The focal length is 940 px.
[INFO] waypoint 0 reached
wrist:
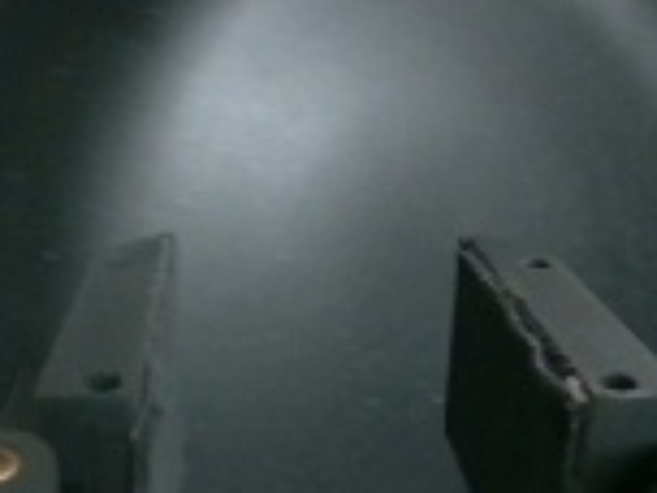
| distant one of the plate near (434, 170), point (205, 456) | The plate near (434, 170) |
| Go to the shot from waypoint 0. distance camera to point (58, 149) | 6 in |
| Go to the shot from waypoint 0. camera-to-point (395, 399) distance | 7 in |
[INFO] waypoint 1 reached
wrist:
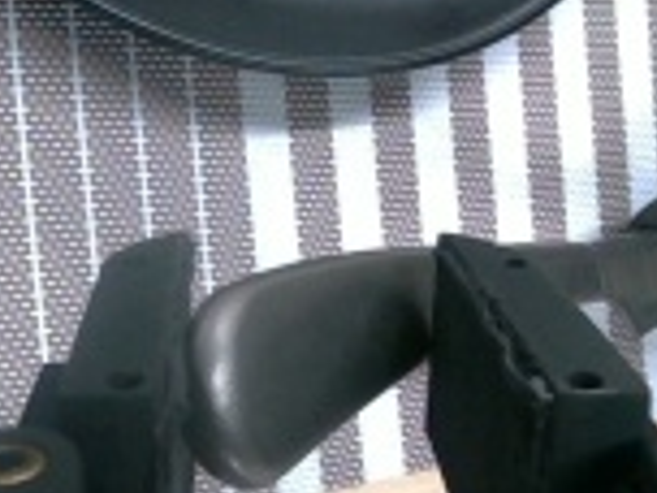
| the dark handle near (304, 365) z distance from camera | 4 in |
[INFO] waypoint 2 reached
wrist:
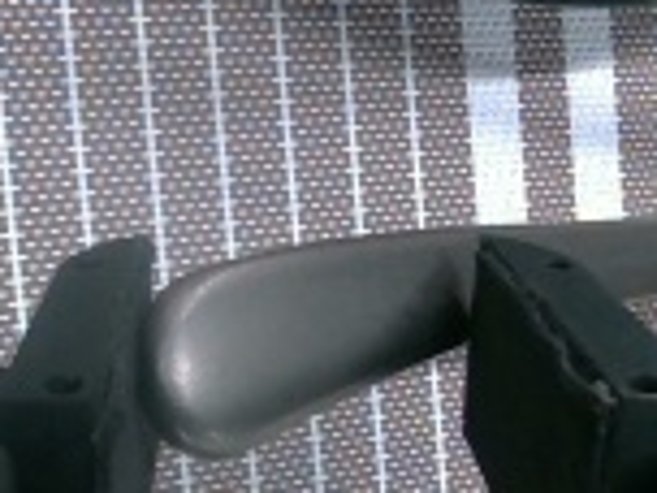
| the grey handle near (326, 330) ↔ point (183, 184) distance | 3 in |
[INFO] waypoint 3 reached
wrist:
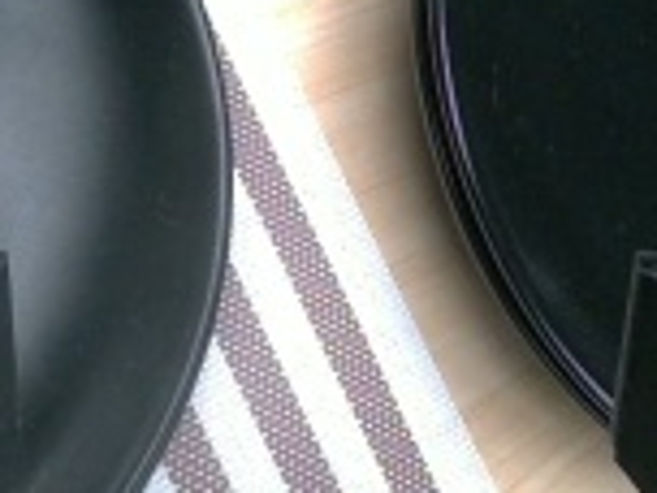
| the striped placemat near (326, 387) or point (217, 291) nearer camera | Point (217, 291) |
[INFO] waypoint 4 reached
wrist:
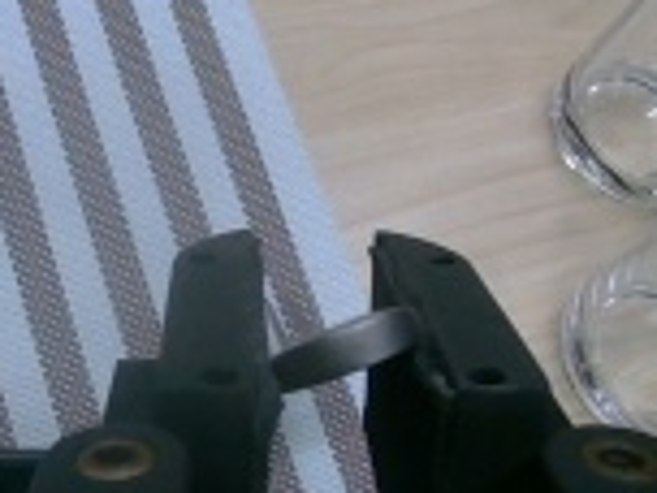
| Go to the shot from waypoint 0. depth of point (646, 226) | 8 in |
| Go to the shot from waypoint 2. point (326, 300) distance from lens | 4 in |
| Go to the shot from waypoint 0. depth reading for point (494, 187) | 8 in |
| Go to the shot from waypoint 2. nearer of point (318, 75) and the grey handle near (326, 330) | The grey handle near (326, 330) |
